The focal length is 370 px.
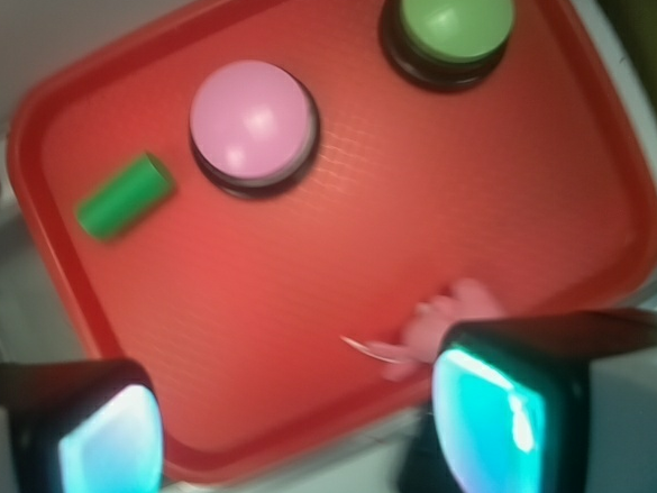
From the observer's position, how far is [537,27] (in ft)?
0.868

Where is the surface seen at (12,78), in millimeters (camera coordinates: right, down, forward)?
(-218, -118, 225)

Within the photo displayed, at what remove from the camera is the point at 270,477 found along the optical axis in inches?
10.04

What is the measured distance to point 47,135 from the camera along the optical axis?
0.805 ft

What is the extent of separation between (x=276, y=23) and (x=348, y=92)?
0.234 ft

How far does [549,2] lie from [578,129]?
0.096 m

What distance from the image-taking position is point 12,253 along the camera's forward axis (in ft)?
0.817

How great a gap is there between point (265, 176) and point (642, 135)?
0.286 metres

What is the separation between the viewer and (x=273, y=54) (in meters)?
0.253

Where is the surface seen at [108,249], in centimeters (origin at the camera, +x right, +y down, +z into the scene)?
(-15.5, 0.2, 24.8)

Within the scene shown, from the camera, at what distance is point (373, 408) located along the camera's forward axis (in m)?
0.252

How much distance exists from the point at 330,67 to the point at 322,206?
0.096 metres

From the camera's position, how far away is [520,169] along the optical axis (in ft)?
0.865

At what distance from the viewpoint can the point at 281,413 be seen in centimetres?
25.6

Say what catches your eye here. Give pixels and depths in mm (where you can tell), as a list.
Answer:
- green button (452,25): 221 mm
- small green cylinder (125,197): 228 mm
- red tray (331,255): 257 mm
- pink plush toy (449,317)
- pink-topped button (253,126): 210 mm
